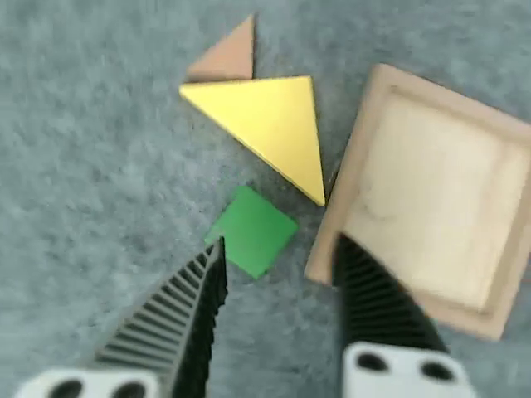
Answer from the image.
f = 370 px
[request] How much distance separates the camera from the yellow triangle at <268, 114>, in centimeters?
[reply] 18.5 centimeters
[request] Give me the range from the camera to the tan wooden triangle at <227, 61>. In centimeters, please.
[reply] 18.9 centimeters
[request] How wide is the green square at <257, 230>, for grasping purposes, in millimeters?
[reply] 34 millimeters
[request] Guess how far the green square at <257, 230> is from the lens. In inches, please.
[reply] 7.3 inches
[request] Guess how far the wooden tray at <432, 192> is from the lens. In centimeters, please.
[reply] 19.0 centimeters
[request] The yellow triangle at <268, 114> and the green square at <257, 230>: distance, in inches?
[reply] 2.3 inches
